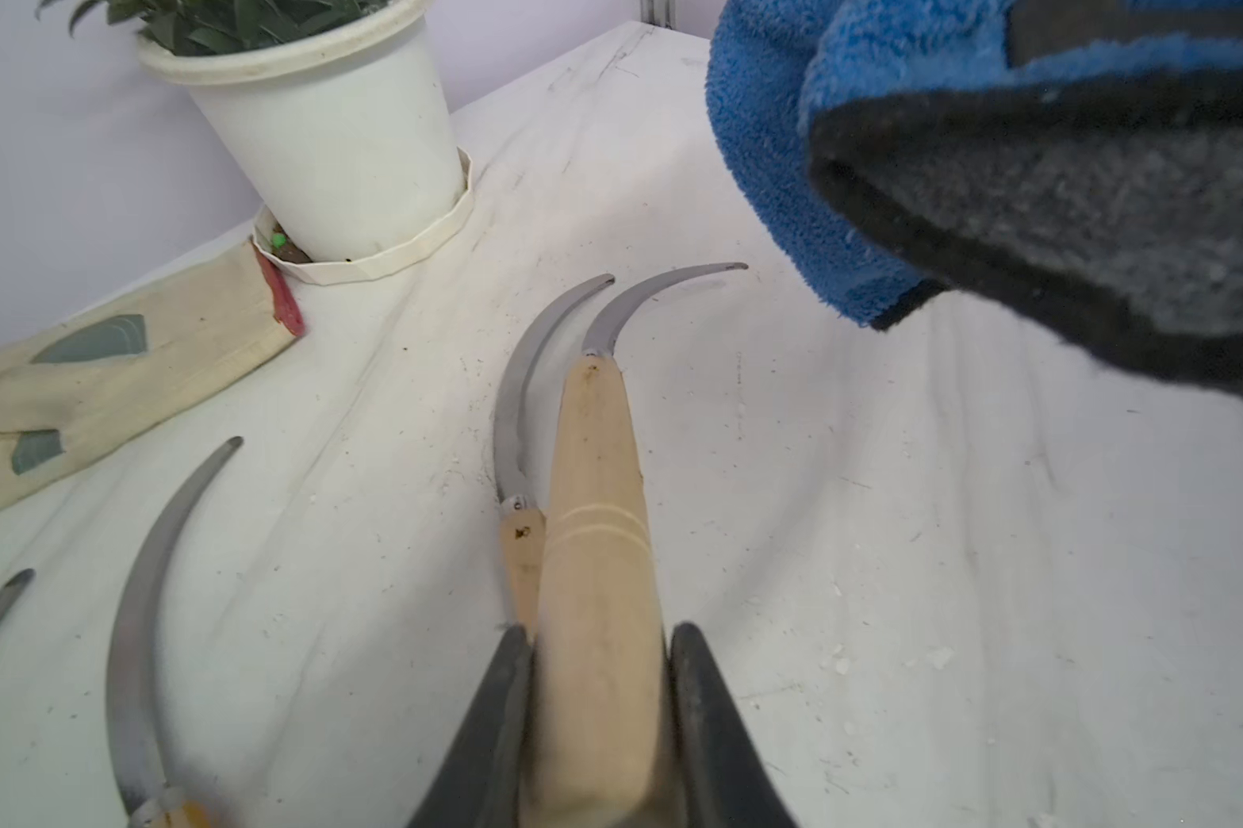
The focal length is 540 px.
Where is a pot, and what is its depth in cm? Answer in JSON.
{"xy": [327, 113], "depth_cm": 29.5}
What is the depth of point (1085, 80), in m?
0.079
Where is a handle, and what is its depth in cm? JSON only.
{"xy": [601, 771], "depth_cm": 6.6}
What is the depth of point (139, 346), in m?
0.338
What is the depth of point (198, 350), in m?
0.324
